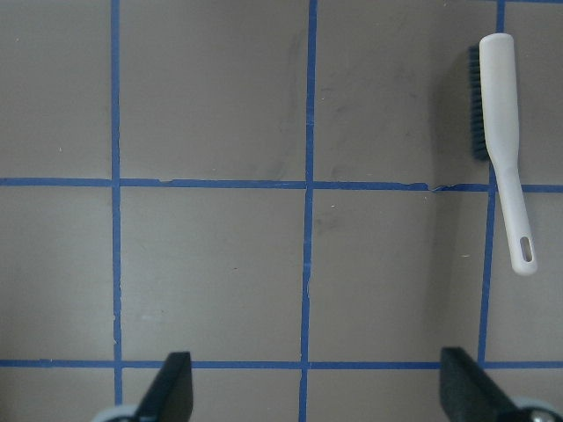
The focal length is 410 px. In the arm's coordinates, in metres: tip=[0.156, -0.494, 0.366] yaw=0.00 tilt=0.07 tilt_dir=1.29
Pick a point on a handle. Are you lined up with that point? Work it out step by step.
Handle: at (519, 233)
Going straight down, the gripper lands at: (288, 248)
Error right in the image ≈ 0.257 m
Error up in the image ≈ 0.022 m
Image right, in the arm's axes = (cos(yaw), sin(yaw)) = (cos(0.00), sin(0.00)) = (1.000, 0.000)
Image up, in the arm's axes = (-sin(yaw), cos(yaw)) = (0.000, 1.000)
Move = error right × image right + error up × image up = 0.257 × (1.000, 0.000) + 0.022 × (0.000, 1.000) = (0.257, 0.022) m
New position = tip + move = (0.156, -0.494) + (0.257, 0.022) = (0.413, -0.472) m
Distance to move = √(0.257² + 0.022²) = 0.258 m
Lined up (within 0.02 m)? 0.258 ≥ 0.02, so no
